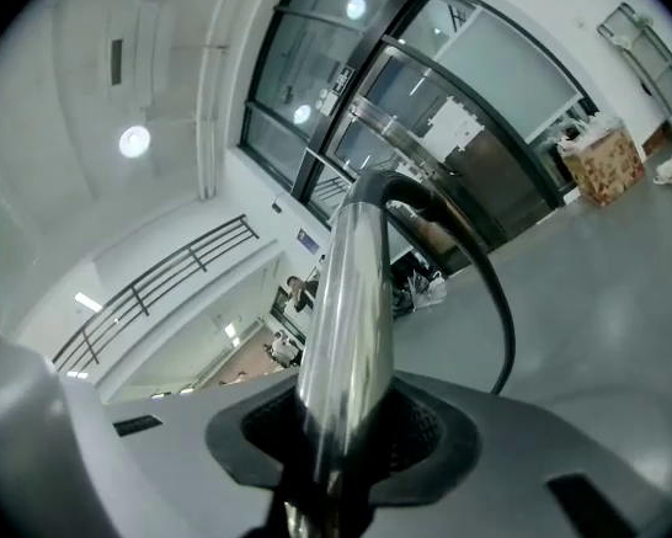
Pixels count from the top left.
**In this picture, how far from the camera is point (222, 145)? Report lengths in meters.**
2.978 m

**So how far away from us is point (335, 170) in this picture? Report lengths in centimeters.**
239.4 cm

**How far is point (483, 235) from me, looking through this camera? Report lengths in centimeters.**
188.1 cm

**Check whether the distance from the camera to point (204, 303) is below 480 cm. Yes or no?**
yes

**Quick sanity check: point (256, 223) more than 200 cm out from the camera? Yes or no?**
yes

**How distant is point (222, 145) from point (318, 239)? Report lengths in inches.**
107.6 in

